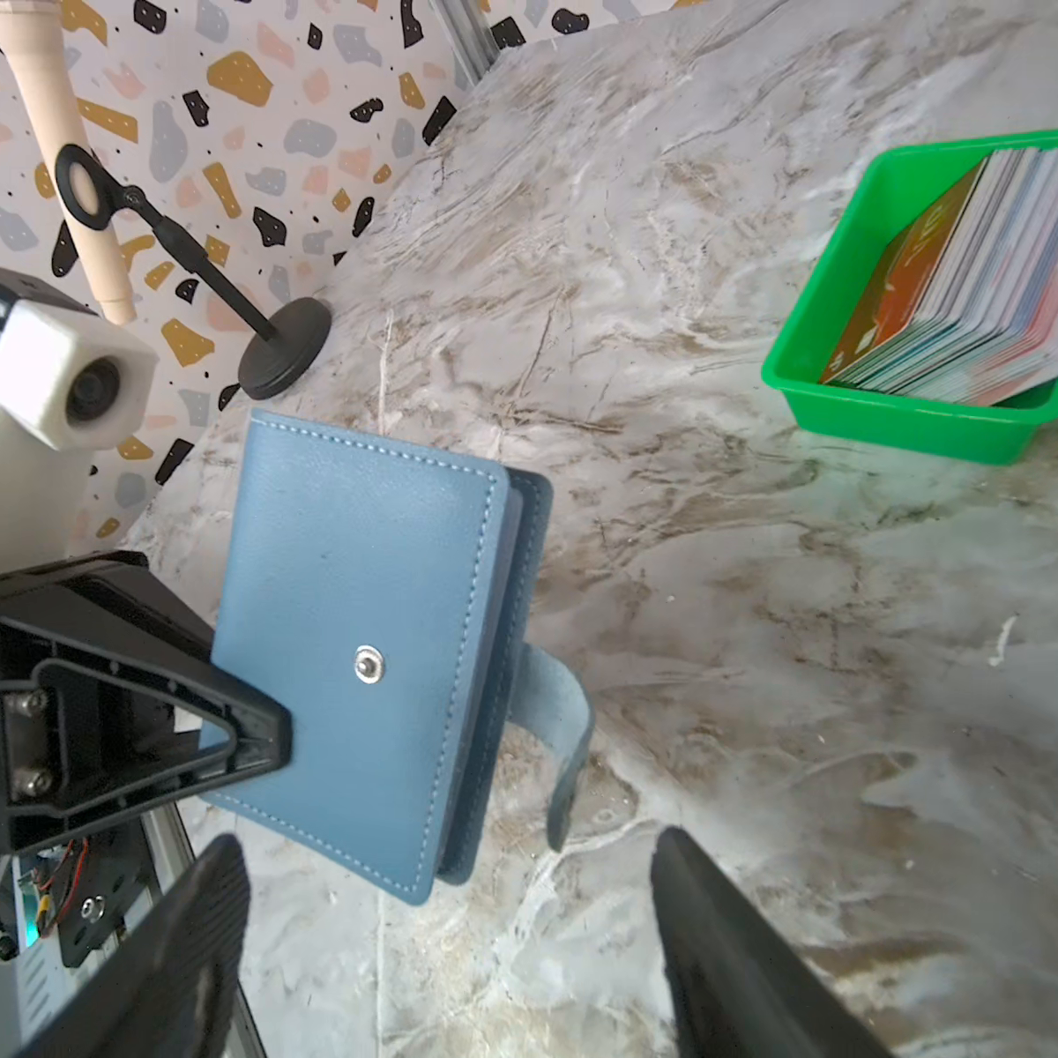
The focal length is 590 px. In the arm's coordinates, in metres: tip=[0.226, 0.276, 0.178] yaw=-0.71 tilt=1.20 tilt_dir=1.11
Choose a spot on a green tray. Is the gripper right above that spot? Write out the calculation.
Green tray: at (906, 178)
Going straight down, the gripper lands at: (702, 952)
Gap right in the image ≈ 0.166 m
Gap up in the image ≈ 0.267 m
Image right, in the arm's axes = (cos(yaw), sin(yaw)) = (cos(-0.71), sin(-0.71)) = (0.758, -0.652)
Image up, in the arm's axes = (-sin(yaw), cos(yaw)) = (0.652, 0.758)
Move = gap right · image right + gap up · image up = 0.166 · (0.758, -0.652) + 0.267 · (0.652, 0.758) = (0.300, 0.094) m
Goal = tip + move = (0.226, 0.276) + (0.300, 0.094) = (0.526, 0.370) m
Length of the move = √(0.300² + 0.094²) = 0.314 m
Lined up (within 0.02 m)? 0.314 ≥ 0.02, so no
